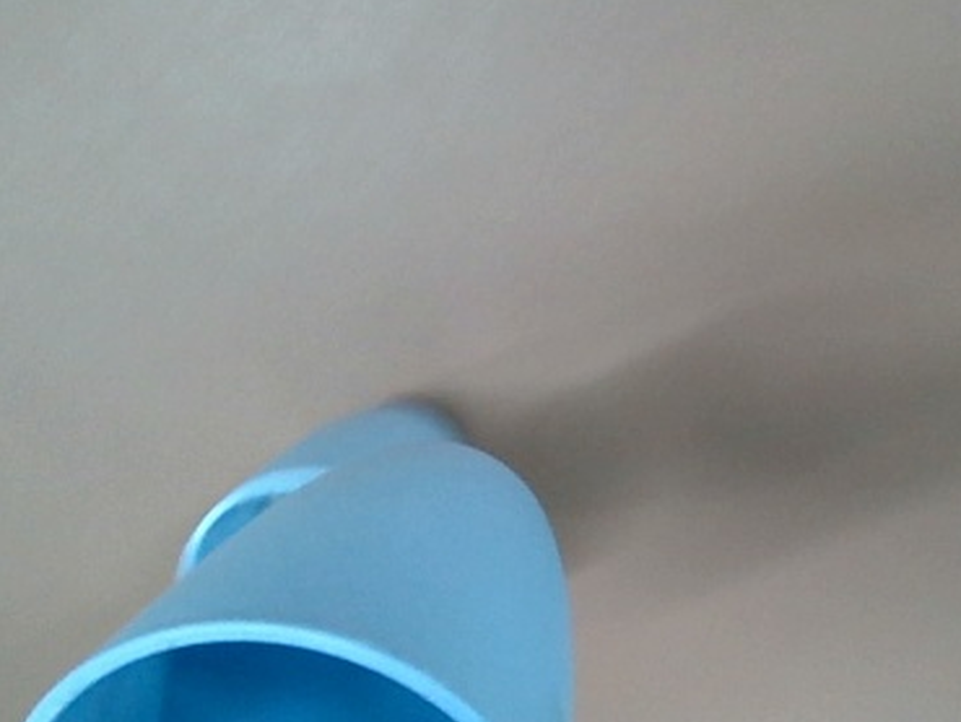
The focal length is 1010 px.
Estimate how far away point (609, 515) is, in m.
0.394
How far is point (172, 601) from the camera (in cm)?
13.8
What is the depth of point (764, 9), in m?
0.333
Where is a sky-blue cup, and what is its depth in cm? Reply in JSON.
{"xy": [354, 645], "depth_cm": 13.0}
